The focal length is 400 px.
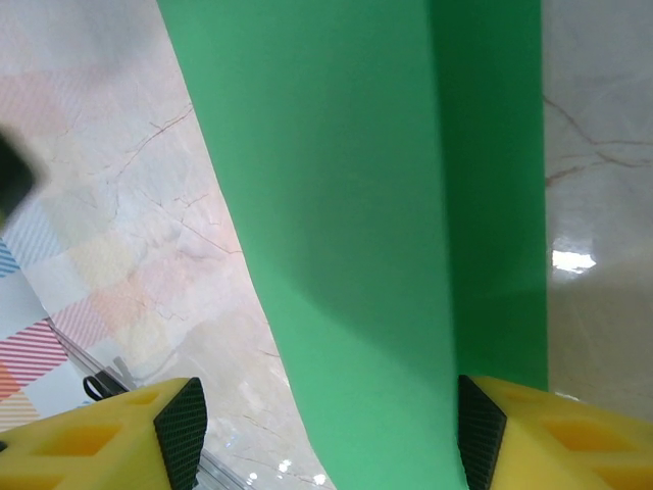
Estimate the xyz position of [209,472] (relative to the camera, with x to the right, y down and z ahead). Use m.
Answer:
(-0.101, 0.203, 0.357)

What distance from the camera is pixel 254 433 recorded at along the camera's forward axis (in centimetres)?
23.4

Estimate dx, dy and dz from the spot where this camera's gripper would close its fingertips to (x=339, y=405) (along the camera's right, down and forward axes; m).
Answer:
(0.005, 0.022, 0.050)

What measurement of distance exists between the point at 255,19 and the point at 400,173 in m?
0.046

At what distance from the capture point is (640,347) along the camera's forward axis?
73 millimetres

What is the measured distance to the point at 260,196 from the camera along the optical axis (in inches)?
4.53

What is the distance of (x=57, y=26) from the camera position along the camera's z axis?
6.29 inches

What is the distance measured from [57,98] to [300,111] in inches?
6.62

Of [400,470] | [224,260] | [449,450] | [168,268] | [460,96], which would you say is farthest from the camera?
[168,268]

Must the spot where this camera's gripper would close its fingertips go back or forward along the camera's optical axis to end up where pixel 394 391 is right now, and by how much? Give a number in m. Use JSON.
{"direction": "forward", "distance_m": 0.023}

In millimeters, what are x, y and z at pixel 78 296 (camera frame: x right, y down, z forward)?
(-235, 48, 383)

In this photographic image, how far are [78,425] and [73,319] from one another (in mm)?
463

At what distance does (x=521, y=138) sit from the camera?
6.7 centimetres

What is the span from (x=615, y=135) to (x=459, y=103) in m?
0.024

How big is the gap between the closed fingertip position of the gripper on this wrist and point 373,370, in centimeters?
2.8

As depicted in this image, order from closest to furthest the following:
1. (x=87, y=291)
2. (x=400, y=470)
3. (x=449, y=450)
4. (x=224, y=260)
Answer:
(x=449, y=450)
(x=400, y=470)
(x=224, y=260)
(x=87, y=291)

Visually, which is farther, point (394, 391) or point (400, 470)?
point (400, 470)

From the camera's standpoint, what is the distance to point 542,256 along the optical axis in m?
0.076

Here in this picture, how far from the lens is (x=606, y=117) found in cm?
6.1

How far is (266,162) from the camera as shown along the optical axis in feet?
0.343

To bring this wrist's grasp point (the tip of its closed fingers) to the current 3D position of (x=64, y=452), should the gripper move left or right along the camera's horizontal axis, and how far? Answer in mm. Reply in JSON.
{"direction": "left", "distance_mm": 46}

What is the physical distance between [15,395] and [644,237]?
0.809m

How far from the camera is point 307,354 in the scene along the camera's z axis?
0.140 m

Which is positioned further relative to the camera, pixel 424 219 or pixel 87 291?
pixel 87 291

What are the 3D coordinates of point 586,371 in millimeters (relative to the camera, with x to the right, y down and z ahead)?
(55, 26, 82)

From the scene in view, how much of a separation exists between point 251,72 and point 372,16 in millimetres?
36

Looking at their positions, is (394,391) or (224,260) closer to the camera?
(394,391)
